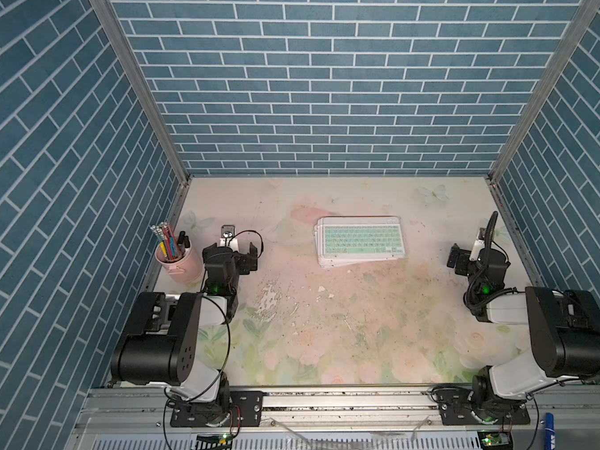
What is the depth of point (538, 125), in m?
1.04
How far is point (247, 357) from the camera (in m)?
0.83
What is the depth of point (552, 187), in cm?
96.7
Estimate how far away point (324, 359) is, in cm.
82.6
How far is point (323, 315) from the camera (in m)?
0.90
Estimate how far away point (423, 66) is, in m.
0.95
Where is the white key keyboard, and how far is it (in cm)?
(324, 263), 98.6 cm
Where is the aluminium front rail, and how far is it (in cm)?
(587, 409), 77.3 cm
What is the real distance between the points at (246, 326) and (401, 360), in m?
0.41
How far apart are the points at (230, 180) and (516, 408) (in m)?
1.08
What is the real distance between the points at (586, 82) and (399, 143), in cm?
52.8
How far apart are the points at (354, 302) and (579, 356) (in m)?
0.55
